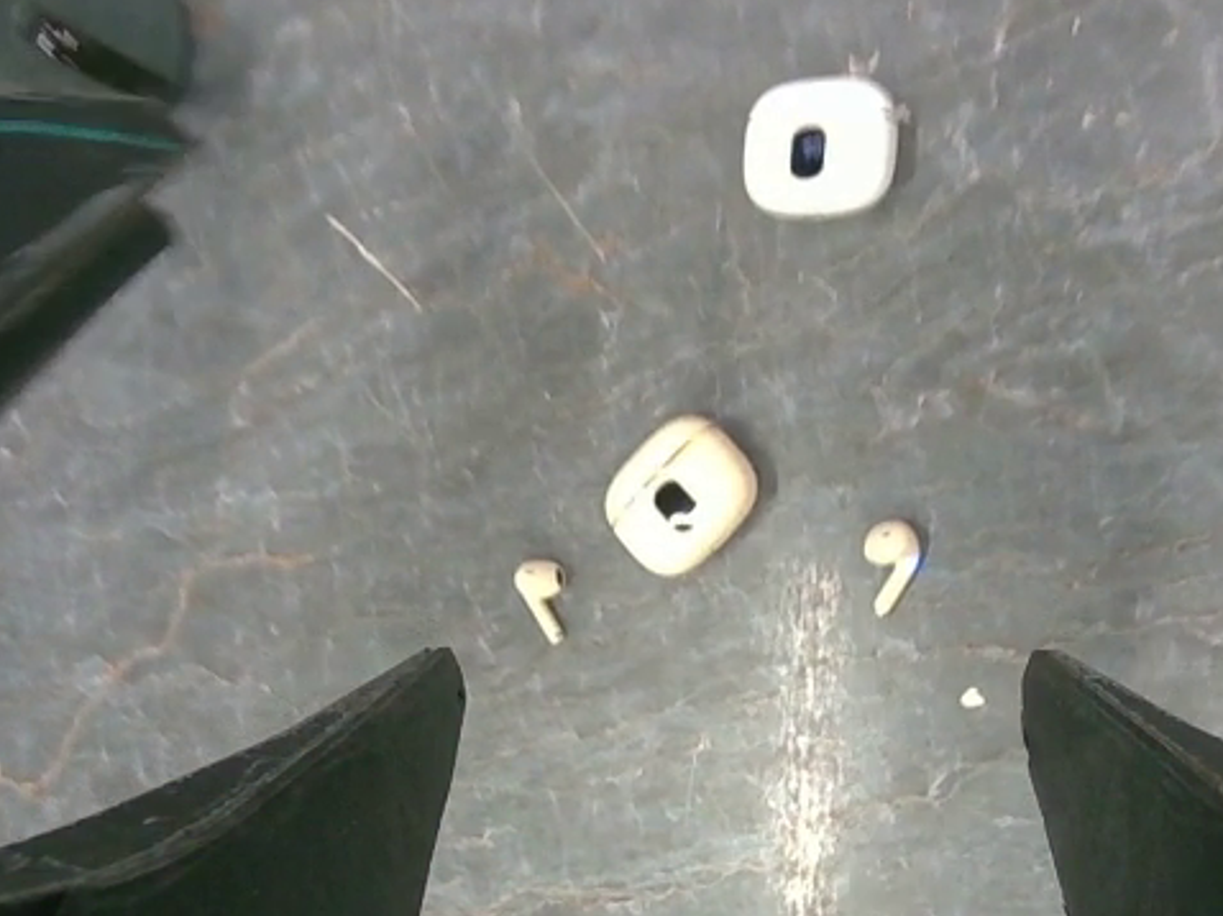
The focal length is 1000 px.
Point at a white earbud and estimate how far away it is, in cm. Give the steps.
Position in the image: (891, 543)
Edge pixels: (887, 523), (900, 597)
Apparent size = √((900 - 887)² + (597 - 523)²) = 75 px
Physical size ≈ 2.5 cm
Depth = focal length · physical size / apparent size = 1000 · 2.5 / 75 = 33.3 cm
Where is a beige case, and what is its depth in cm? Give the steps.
Position in the image: (686, 487)
Edge pixels: (628, 548), (733, 443)
Apparent size = √((733 - 628)² + (548 - 443)²) = 148 px
Physical size ≈ 5.2 cm
Depth = focal length · physical size / apparent size = 1000 · 5.2 / 148 = 35.1 cm
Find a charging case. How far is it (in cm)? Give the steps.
Position in the image: (822, 136)
Edge pixels: (745, 147), (896, 147)
Apparent size = 896 - 745 = 151 px
Physical size ≈ 5.2 cm
Depth = focal length · physical size / apparent size = 1000 · 5.2 / 151 = 34.4 cm
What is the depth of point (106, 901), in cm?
6.7
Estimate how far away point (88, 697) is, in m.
0.48
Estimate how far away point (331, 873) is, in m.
0.10
